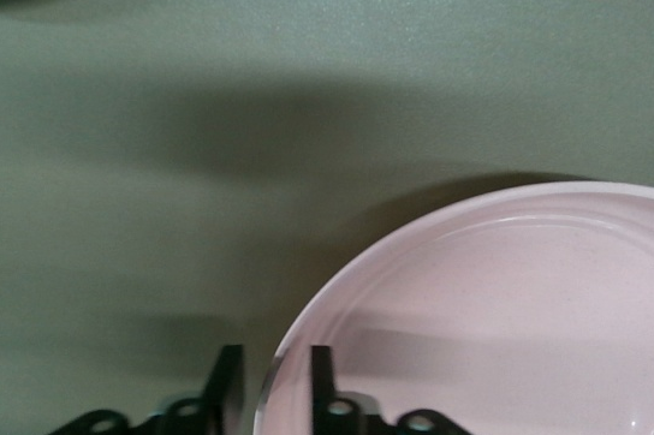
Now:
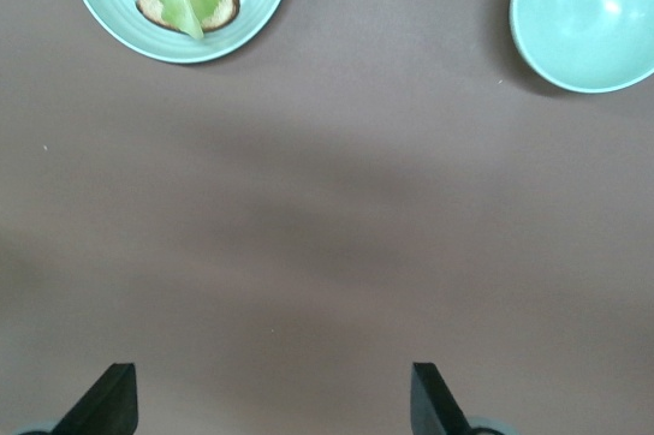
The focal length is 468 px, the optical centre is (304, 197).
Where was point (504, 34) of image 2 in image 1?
out of view
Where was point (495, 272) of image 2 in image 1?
out of view
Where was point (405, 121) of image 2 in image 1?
[645, 95]
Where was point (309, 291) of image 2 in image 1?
out of view
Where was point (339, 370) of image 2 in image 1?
out of view
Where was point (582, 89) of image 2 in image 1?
out of view
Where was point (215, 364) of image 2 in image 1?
out of view
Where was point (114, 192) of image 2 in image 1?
out of view
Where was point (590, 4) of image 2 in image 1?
out of view
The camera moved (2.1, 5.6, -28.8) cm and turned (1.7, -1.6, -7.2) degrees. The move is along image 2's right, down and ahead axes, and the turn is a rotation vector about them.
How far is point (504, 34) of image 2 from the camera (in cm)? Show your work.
Match in image 1: out of view, so can't triangulate
Depth ~ 40.6 cm
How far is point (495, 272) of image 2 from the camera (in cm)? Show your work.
Match in image 1: out of view, so can't triangulate
Depth ~ 46.0 cm
